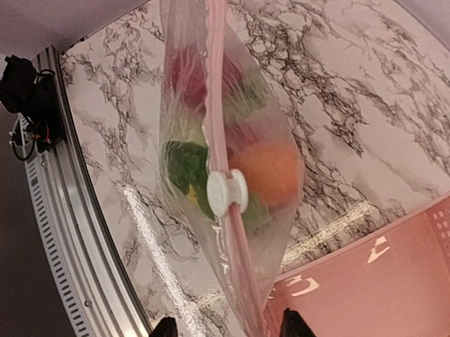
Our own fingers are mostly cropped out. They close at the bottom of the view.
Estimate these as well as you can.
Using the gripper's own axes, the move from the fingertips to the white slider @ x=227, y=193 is 0.0 inches right, 1.8 inches up and 0.7 inches forward.
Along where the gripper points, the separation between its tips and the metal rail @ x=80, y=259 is 10.2 inches.
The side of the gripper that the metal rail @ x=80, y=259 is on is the left.
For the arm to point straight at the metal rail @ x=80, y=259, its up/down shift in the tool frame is 8.1 inches down.
